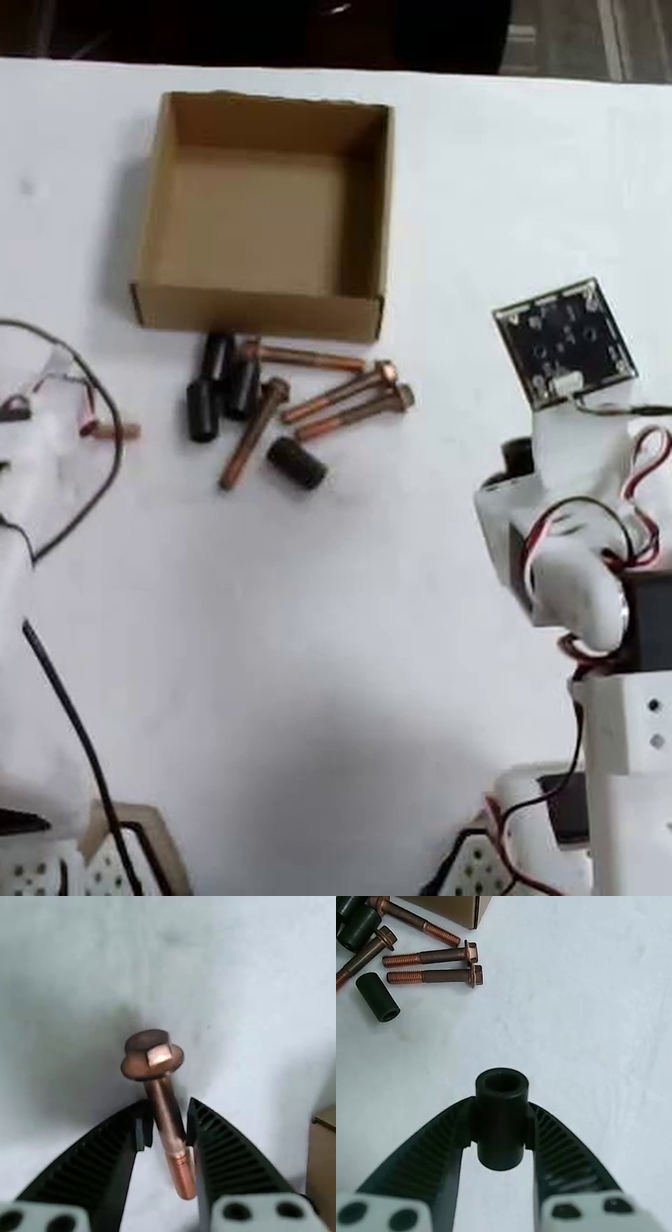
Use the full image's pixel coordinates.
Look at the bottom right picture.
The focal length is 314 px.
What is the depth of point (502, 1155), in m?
0.133
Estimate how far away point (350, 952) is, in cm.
25.1
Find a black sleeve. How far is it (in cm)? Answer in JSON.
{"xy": [501, 1118], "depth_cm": 12.3}
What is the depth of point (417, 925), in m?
0.252
